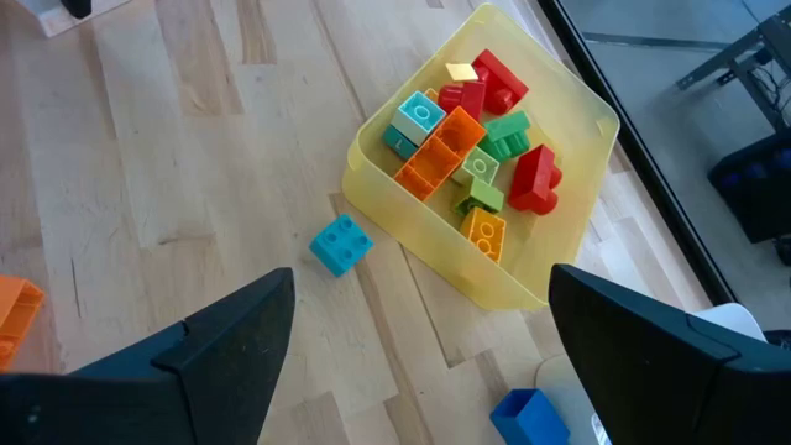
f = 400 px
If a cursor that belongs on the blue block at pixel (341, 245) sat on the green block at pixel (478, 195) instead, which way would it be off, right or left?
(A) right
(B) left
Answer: A
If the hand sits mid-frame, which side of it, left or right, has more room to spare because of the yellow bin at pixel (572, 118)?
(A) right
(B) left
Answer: B
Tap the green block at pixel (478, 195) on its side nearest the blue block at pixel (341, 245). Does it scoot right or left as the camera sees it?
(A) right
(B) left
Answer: A
